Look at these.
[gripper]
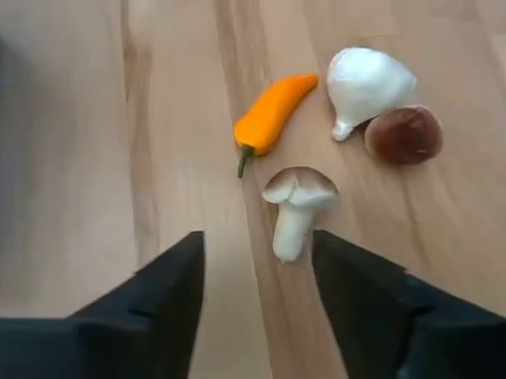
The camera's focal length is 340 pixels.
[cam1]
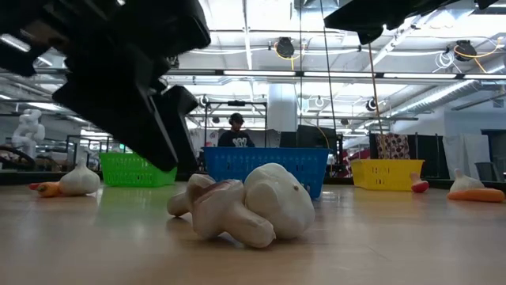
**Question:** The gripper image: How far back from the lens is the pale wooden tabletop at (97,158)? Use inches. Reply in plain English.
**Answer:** Looks like 5.7 inches.

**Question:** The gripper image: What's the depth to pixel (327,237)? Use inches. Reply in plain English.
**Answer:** It's 4.0 inches away.

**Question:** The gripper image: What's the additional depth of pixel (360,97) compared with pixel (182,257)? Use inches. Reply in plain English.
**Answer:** It's 2.2 inches deeper.

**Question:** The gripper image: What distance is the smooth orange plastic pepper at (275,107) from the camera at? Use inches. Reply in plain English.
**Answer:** I'd say 5.8 inches.

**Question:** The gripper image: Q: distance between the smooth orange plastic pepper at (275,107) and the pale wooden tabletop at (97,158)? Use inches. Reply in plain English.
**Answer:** I'd say 3.2 inches.

